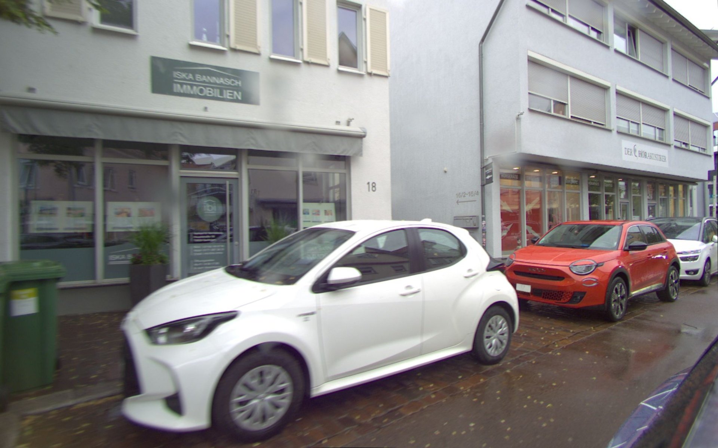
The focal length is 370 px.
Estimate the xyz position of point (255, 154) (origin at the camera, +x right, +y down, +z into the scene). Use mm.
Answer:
(-2097, -1352, 7929)

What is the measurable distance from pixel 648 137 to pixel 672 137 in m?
2.52

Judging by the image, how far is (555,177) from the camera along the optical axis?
485 inches

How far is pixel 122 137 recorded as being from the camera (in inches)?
231

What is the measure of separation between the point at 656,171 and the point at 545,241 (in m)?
11.3

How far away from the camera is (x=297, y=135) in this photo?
7.07 metres

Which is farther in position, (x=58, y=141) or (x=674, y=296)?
(x=674, y=296)

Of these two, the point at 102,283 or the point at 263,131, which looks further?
the point at 263,131

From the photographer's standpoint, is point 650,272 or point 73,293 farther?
point 650,272

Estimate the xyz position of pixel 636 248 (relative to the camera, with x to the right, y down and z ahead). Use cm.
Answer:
(466, 46, 614)

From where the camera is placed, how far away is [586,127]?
37.4 ft

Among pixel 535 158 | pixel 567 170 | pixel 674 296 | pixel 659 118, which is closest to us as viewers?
pixel 674 296

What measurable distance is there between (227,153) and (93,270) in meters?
3.29

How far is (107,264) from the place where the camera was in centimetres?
603

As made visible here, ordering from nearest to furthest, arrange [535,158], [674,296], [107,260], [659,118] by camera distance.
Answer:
1. [107,260]
2. [674,296]
3. [535,158]
4. [659,118]

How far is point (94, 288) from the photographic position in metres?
5.84

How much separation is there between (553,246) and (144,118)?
717cm

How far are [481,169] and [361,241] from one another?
8.64m

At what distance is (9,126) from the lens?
530cm

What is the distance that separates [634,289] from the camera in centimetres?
587

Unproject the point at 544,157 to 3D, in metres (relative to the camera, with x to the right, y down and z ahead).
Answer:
(5.60, -1.76, 10.91)

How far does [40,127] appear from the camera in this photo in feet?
17.9

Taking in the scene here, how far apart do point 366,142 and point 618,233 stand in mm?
5070
